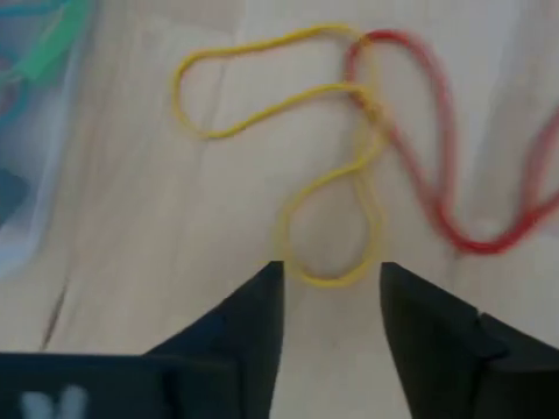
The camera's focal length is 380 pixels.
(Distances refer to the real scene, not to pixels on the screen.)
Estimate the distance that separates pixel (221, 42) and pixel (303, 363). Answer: Looks like 12.2 centimeters.
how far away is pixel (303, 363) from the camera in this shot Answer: About 13.7 centimeters from the camera.
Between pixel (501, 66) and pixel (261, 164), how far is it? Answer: They're about 9.0 centimeters apart.
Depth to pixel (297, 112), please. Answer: I'd estimate 13.7 centimeters.
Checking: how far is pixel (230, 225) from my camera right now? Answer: I'd estimate 14.0 centimeters.
